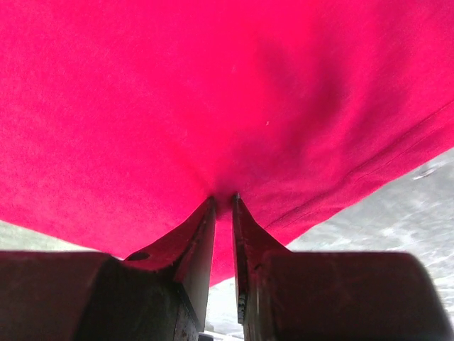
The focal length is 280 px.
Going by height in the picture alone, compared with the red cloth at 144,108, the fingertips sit lower.
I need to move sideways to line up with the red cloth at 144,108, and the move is 29 millimetres left.
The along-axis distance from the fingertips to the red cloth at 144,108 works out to 5 millimetres.
